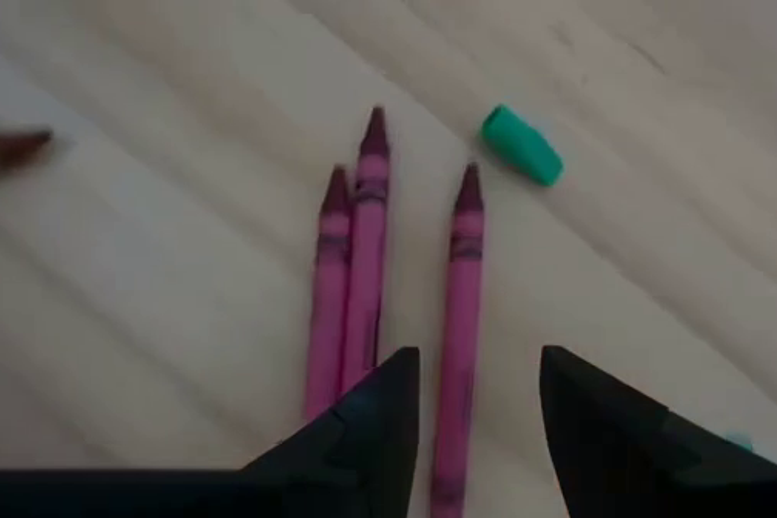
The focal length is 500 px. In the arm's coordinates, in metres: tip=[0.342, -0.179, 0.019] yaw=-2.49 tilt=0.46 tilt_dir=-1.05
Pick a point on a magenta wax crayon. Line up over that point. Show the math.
Magenta wax crayon: at (463, 307)
Spot straight below the gripper: (474, 360)
Error right in the image ≈ -0.003 m
Error up in the image ≈ 0.014 m
Image right, in the arm's axes = (cos(yaw), sin(yaw)) = (cos(-2.49), sin(-2.49)) = (-0.795, -0.606)
Image up, in the arm's axes = (-sin(yaw), cos(yaw)) = (0.606, -0.795)
Move = error right × image right + error up × image up = -0.003 × (-0.795, -0.606) + 0.014 × (0.606, -0.795) = (0.011, -0.009) m
New position = tip + move = (0.342, -0.179) + (0.011, -0.009) = (0.353, -0.188) m
Length of the move = √(0.011² + (-0.009)²) = 0.014 m
Lined up to begin with (within 0.02 m)? 0.014 < 0.02, so yes
